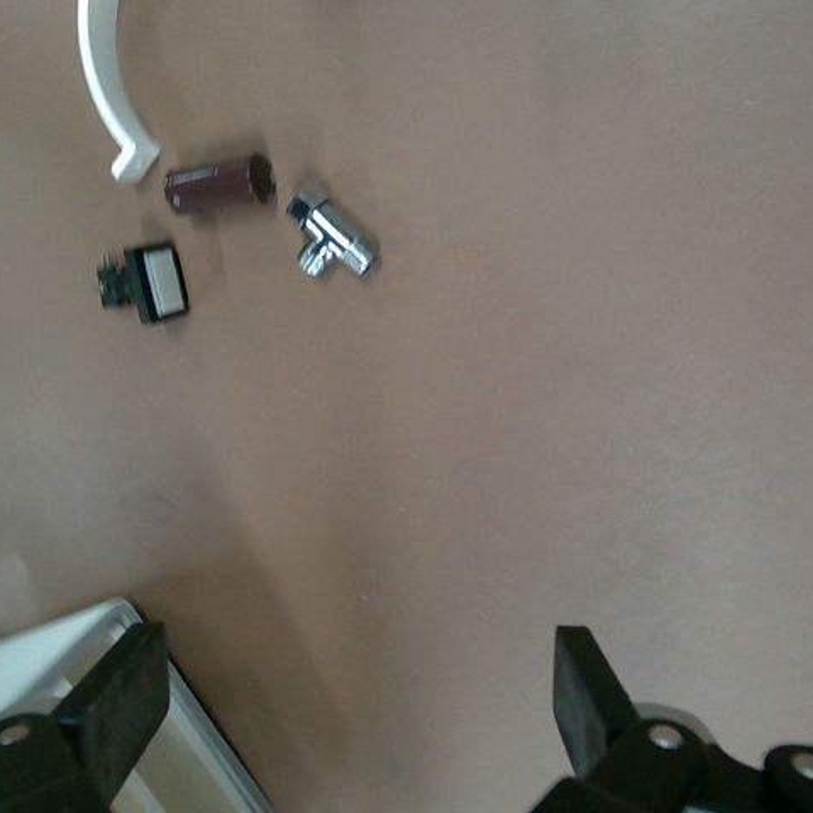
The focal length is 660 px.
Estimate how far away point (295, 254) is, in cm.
41.3
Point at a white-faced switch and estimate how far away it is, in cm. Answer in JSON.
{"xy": [146, 285], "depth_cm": 41.8}
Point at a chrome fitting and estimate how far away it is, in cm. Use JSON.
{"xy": [327, 237], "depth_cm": 38.3}
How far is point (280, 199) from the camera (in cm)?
40.3
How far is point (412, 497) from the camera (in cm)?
44.8
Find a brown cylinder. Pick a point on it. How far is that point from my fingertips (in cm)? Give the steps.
Where the fingertips would meet: pixel (360, 661), depth ≈ 16.4 cm
Brown cylinder: pixel (219, 183), depth ≈ 38.6 cm
Forward = object depth - fingertip depth = 38.6 - 16.4 = 22.2 cm
Right of the fingertips ≈ -9.7 cm
Down from the fingertips ≈ -19.8 cm
Total distance = √(forward² + right² + down²) = √(22.2² + (-9.7)² + (-19.8)²) = 31.3 cm
